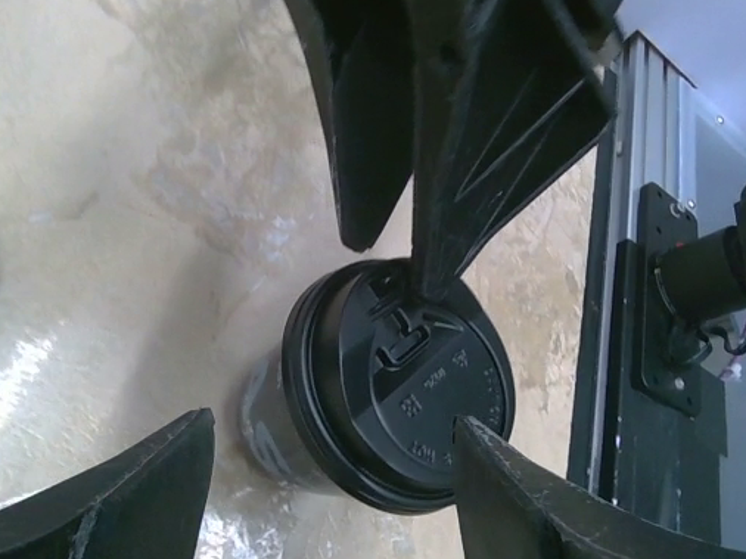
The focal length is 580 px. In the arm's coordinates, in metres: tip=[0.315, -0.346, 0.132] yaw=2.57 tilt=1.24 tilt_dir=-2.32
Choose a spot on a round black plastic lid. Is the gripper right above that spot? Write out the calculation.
Round black plastic lid: pixel (384, 363)
Where the gripper would land: (205, 473)
Offset right in the image ≈ 0.026 m
Offset up in the image ≈ 0.025 m
Image right, in the arm's axes = (cos(yaw), sin(yaw)) = (cos(2.57), sin(2.57)) = (-0.841, 0.541)
Image up, in the arm's axes = (-sin(yaw), cos(yaw)) = (-0.541, -0.841)
Move = offset right × image right + offset up × image up = 0.026 × (-0.841, 0.541) + 0.025 × (-0.541, -0.841) = (-0.035, -0.007) m
Goal = tip + move = (0.315, -0.346) + (-0.035, -0.007) = (0.280, -0.353) m
Length of the move = √((-0.035)² + (-0.007)²) = 0.036 m
Lined up (within 0.02 m)? 0.036 ≥ 0.02, so no
